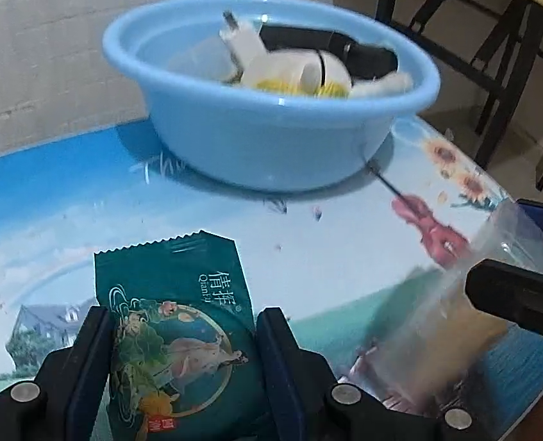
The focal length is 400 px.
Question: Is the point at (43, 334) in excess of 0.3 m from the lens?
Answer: no

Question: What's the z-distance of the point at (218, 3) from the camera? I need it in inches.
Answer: 13.7

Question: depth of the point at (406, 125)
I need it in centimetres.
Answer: 39.0

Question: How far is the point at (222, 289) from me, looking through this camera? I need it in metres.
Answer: 0.127

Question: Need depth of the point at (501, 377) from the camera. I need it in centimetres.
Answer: 19.7

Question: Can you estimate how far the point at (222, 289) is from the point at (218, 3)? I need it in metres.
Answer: 0.325

